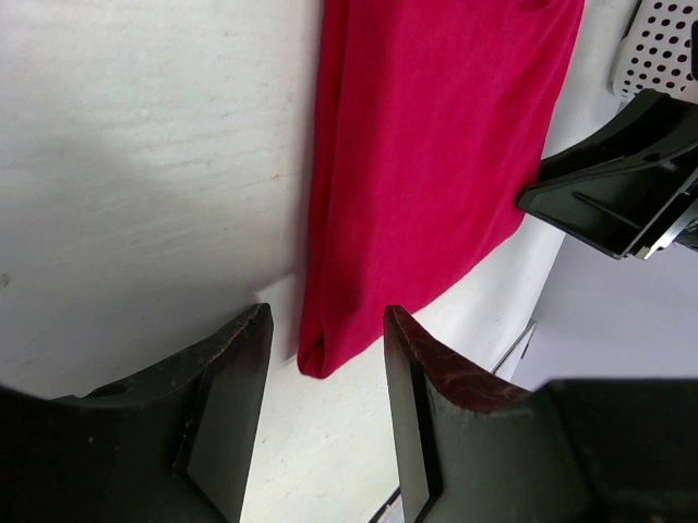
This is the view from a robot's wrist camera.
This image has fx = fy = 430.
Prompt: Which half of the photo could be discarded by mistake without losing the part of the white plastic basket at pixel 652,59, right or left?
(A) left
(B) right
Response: A

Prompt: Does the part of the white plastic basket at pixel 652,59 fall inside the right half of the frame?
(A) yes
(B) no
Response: A

